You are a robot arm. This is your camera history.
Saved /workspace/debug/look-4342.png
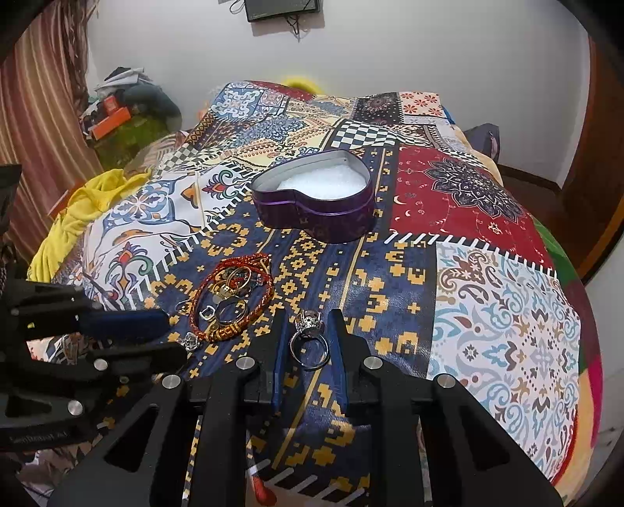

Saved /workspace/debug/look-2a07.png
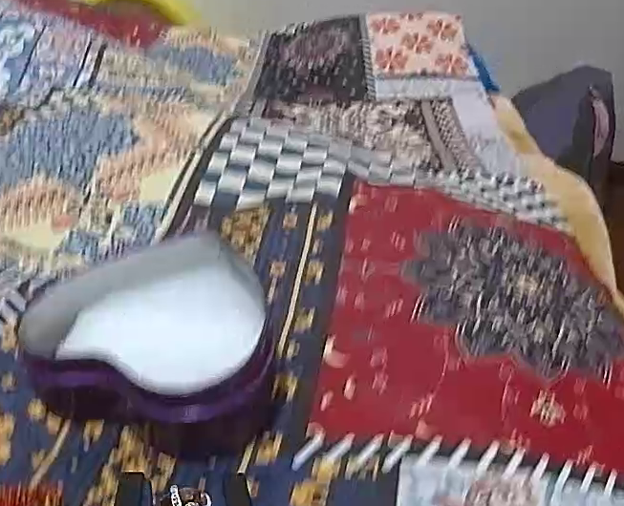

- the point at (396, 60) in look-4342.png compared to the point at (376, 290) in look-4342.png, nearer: the point at (376, 290) in look-4342.png
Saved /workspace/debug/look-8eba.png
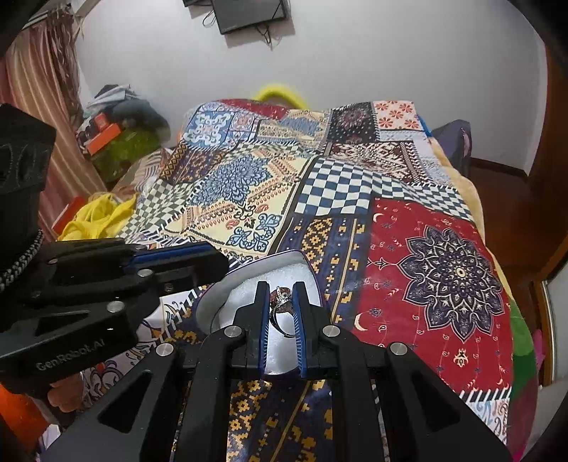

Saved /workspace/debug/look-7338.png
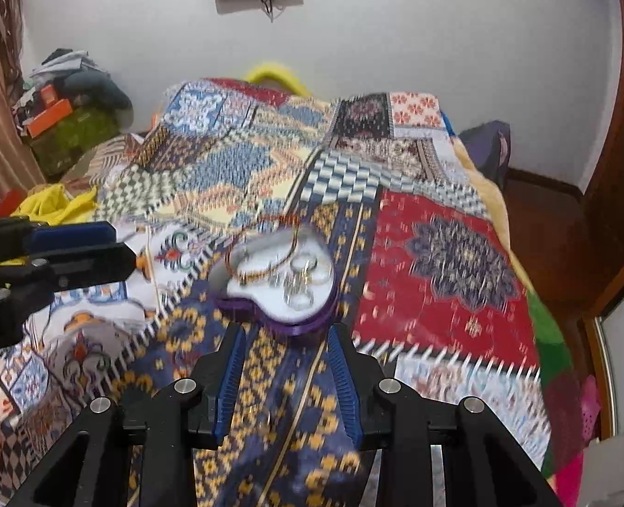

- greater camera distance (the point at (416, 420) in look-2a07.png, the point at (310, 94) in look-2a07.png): the point at (310, 94) in look-2a07.png
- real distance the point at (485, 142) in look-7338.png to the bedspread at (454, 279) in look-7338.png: 125.4 cm
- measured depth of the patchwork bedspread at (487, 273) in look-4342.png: 11.7 cm
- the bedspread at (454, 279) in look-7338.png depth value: 21.7 cm
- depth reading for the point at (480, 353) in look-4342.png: 9.0 cm
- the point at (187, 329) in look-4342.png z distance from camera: 13.5 cm
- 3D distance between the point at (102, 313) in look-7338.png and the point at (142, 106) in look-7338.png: 171.2 cm
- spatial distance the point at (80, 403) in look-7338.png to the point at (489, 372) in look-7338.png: 29.0 cm
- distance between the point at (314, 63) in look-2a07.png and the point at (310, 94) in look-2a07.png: 6.2 cm
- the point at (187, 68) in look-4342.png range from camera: 110.0 cm
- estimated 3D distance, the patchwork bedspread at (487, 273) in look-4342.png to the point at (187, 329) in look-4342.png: 19.1 cm
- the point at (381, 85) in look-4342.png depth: 106.3 cm
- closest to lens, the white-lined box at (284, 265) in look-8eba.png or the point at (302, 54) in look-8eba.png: the white-lined box at (284, 265) in look-8eba.png
